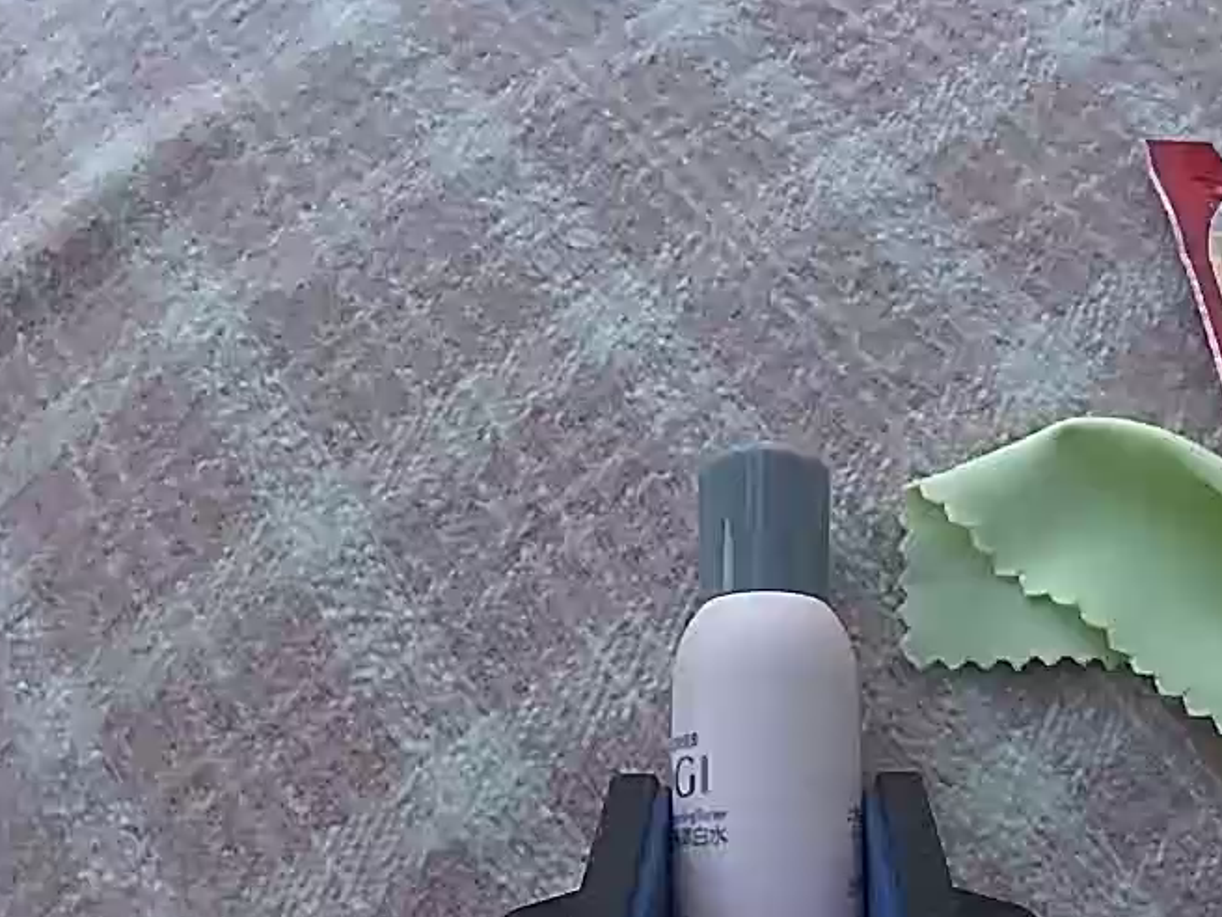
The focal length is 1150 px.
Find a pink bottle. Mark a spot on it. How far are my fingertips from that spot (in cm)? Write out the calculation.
Where the fingertips would meet: at (765, 799), depth ≈ 13.1 cm
Pink bottle: at (766, 852), depth ≈ 11.6 cm
Forward = object depth - fingertip depth = 11.6 - 13.1 = -1.5 cm
Right of the fingertips ≈ 0.0 cm
Down from the fingertips ≈ 0.2 cm
Total distance = sqrt(forward^2 + right^2 + down^2) = sqrt((-1.5)^2 + 0.0^2 + 0.2^2) = 1.5 cm
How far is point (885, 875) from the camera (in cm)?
10.5
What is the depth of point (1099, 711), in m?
0.143
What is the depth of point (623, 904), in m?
0.100
